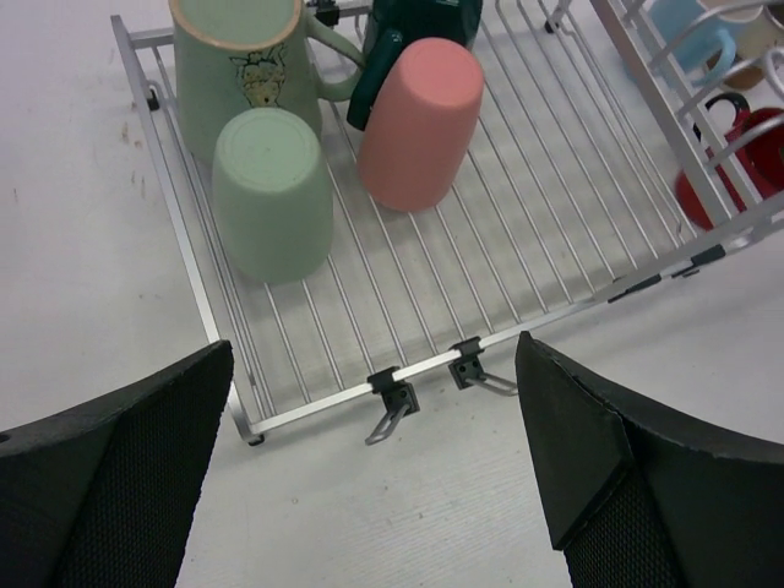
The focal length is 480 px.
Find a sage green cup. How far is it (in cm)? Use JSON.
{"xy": [271, 174], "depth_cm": 24.0}
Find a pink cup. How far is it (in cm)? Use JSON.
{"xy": [425, 110], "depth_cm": 27.8}
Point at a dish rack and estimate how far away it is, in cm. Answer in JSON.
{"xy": [561, 221], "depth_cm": 44.7}
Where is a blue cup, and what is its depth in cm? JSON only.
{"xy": [712, 37], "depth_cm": 42.9}
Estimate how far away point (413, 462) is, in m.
0.360
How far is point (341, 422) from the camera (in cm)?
35.9
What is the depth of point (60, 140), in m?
0.383
